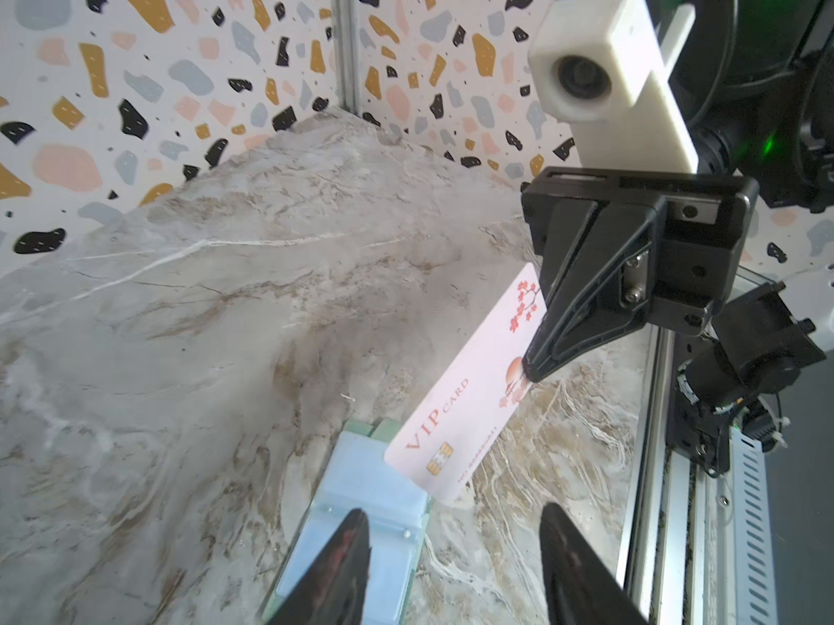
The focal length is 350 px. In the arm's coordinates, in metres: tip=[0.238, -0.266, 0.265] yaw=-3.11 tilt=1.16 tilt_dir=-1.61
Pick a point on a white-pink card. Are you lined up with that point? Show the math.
White-pink card: at (437, 450)
Spot straight below the gripper: (403, 604)
Offset right in the image ≈ -0.001 m
Offset up in the image ≈ 0.031 m
Image right, in the arm's axes = (cos(yaw), sin(yaw)) = (cos(-3.11), sin(-3.11)) = (-1.000, -0.032)
Image up, in the arm's axes = (-sin(yaw), cos(yaw)) = (0.032, -1.000)
Move = offset right × image right + offset up × image up = -0.001 × (-1.000, -0.032) + 0.031 × (0.032, -1.000) = (0.002, -0.031) m
Target = tip + move = (0.238, -0.266) + (0.002, -0.031) = (0.240, -0.297) m
Distance to move = √(0.002² + (-0.031)²) = 0.031 m
Lined up (within 0.02 m)? 0.031 ≥ 0.02, so no
